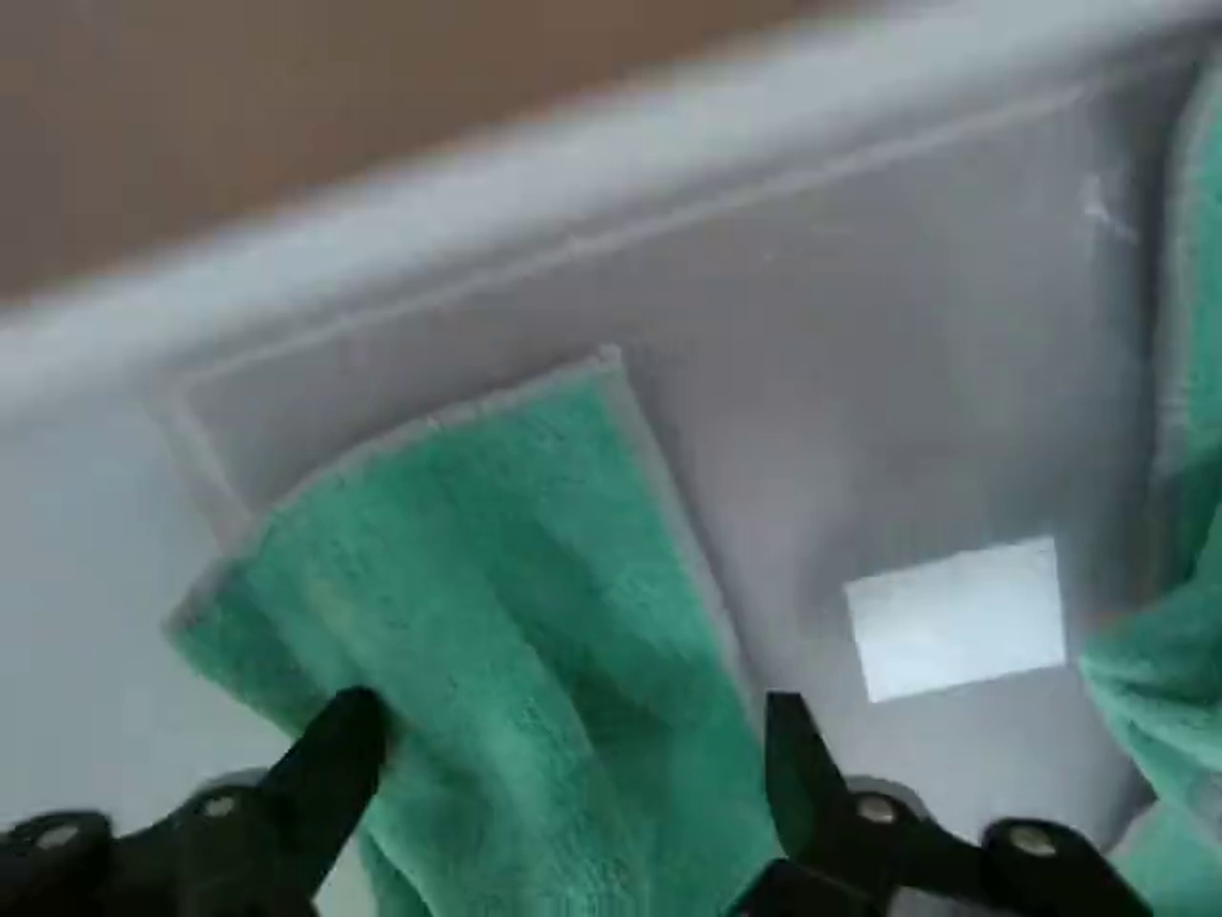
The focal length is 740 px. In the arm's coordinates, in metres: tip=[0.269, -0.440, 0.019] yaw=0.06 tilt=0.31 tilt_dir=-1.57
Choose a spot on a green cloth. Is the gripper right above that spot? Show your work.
Green cloth: at (493, 568)
Spot straight below the gripper: (575, 709)
Error right in the image: about -0.015 m
Error up in the image: about 0.034 m
Image right, in the arm's axes = (cos(yaw), sin(yaw)) = (cos(0.06), sin(0.06)) = (0.998, 0.060)
Image up, in the arm's axes = (-sin(yaw), cos(yaw)) = (-0.060, 0.998)
Move = error right * image right + error up * image up = -0.015 * (0.998, 0.060) + 0.034 * (-0.060, 0.998) = (-0.017, 0.033) m
New position = tip + move = (0.269, -0.440) + (-0.017, 0.033) = (0.252, -0.407) m
Distance to move = sqrt((-0.017)^2 + 0.033^2) = 0.037 m
Lined up (within 0.02 m)? 0.037 >= 0.02, so no
